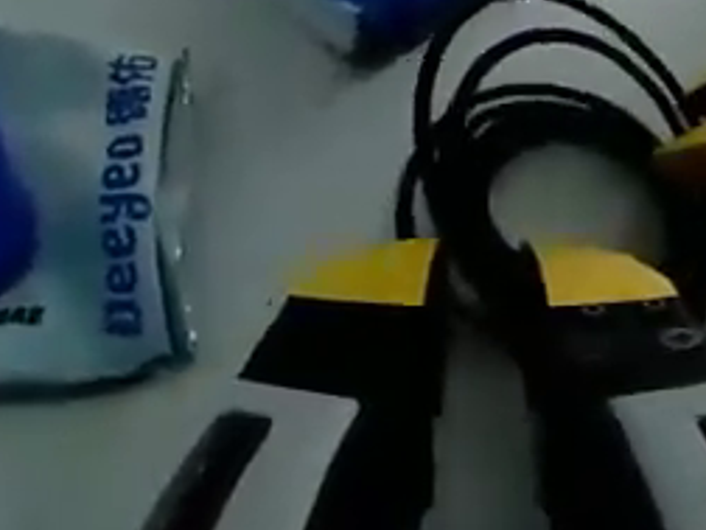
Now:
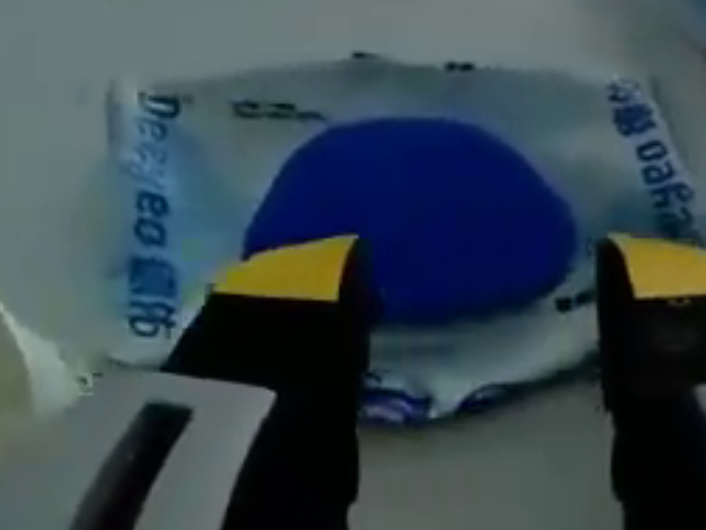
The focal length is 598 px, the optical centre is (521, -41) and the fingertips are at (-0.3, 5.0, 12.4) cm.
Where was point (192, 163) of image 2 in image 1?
out of view
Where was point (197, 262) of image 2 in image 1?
out of view
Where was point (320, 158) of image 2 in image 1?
out of view
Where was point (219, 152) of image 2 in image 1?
out of view
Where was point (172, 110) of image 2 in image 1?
out of view
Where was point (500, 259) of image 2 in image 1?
out of view
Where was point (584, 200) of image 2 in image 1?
[49, 197]
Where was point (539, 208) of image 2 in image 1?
out of view
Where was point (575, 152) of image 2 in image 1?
[55, 138]
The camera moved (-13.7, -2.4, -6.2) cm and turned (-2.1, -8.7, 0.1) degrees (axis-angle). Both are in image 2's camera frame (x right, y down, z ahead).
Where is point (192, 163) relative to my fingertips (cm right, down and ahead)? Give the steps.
Same point in image 1: out of view, so can't triangulate
Estimated depth ≈ 17.8 cm
Right of the camera ≈ -11.6 cm
Down from the camera ≈ 7.2 cm
From the fingertips = (right, down, depth) - fingertips = (-11.6, 7.2, 17.8) - (-0.3, 5.0, 12.4) = (-11.3, 2.2, 5.4) cm
If I closed now, would that point be between the fingertips? no
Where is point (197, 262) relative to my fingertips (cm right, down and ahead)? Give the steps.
Same point in image 1: out of view, so can't triangulate
Estimated depth ≈ 15.9 cm
Right of the camera ≈ -10.8 cm
Down from the camera ≈ 10.1 cm
From the fingertips = (right, down, depth) - fingertips = (-10.8, 10.1, 15.9) - (-0.3, 5.0, 12.4) = (-10.5, 5.1, 3.5) cm
If I closed now, would that point be between the fingertips? no
